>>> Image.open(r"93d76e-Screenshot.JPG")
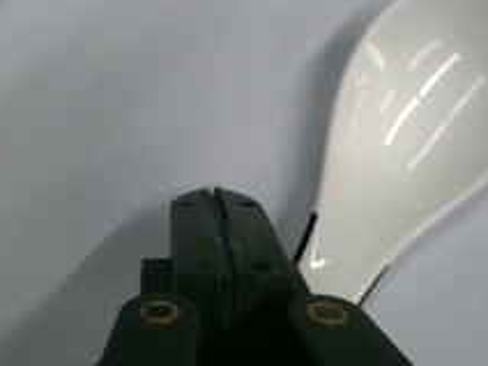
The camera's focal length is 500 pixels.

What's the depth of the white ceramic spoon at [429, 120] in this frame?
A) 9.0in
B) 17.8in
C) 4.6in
C
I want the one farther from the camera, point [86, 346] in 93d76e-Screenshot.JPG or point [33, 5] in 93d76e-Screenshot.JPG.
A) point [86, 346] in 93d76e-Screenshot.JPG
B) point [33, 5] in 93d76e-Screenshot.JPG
B
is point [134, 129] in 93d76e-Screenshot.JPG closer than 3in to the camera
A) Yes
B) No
B
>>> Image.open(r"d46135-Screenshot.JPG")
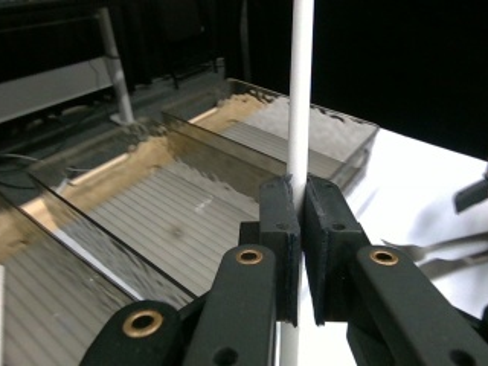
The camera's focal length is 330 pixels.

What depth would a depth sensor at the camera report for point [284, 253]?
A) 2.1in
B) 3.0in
B
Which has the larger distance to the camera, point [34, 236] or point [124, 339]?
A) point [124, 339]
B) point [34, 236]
B
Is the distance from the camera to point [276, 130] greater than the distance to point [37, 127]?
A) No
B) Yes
A
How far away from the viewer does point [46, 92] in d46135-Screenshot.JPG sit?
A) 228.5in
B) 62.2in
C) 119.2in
B
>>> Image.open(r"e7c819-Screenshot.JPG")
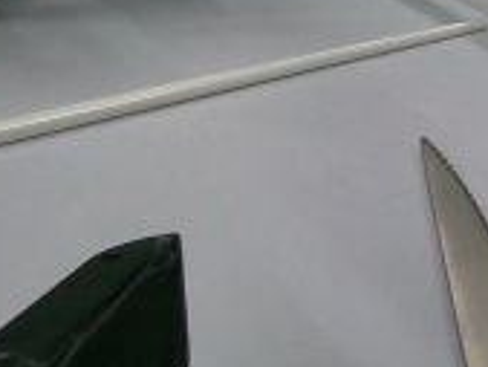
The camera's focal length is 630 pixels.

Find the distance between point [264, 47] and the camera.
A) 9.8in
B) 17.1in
A
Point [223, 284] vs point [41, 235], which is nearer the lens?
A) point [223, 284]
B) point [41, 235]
A
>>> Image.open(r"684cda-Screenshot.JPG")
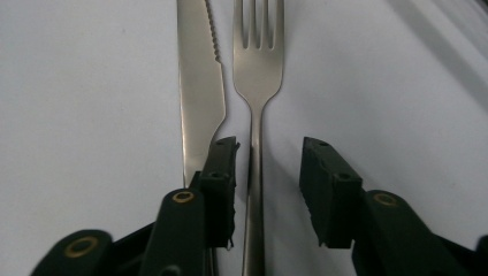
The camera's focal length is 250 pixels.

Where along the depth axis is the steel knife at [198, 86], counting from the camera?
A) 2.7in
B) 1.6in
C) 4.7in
C
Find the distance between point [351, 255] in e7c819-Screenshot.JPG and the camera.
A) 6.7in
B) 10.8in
A
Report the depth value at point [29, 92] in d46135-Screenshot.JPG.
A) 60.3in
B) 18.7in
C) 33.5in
A
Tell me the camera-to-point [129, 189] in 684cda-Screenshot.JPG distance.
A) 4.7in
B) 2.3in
A
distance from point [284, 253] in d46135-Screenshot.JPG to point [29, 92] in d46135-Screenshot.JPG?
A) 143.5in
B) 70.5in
B
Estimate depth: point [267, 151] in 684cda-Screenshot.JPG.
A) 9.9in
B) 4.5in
B
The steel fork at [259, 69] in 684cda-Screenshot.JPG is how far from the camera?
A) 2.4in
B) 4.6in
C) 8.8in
B
